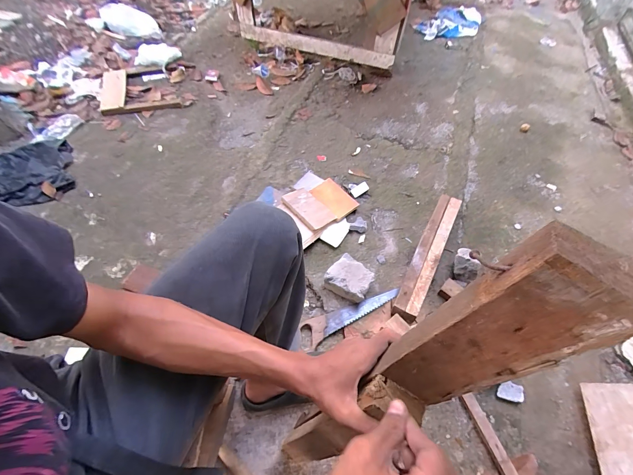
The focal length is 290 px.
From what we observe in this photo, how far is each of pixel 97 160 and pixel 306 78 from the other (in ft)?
3.692

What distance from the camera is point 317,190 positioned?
1108mm

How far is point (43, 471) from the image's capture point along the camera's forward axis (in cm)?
25.4

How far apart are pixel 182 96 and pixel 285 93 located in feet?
1.681

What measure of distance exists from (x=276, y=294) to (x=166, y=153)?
1.033m

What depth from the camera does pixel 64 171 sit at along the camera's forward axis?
112.8 centimetres

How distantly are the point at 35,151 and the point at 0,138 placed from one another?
0.152 metres

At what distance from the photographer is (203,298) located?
1.319 ft

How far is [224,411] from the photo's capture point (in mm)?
649

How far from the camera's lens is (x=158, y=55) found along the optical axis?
1.539 meters

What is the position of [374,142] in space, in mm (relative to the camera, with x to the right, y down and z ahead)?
(270, -444, 1359)

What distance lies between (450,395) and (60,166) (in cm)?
150.9

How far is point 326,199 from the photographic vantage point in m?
1.098

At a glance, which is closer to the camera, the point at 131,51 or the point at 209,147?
the point at 209,147

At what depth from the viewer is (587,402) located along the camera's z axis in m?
0.742

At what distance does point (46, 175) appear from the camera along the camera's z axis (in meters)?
1.122

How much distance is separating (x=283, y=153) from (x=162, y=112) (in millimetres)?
612

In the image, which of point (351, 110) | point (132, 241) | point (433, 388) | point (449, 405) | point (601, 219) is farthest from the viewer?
point (351, 110)

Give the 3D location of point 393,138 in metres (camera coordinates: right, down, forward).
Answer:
(0.373, -0.479, 1.394)

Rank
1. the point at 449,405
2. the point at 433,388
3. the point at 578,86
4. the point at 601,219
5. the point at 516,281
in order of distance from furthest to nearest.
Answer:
1. the point at 578,86
2. the point at 601,219
3. the point at 449,405
4. the point at 433,388
5. the point at 516,281

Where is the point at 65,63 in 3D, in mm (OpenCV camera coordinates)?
(-1278, -886, 1475)

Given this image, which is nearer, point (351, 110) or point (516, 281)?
point (516, 281)

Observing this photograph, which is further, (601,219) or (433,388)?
(601,219)
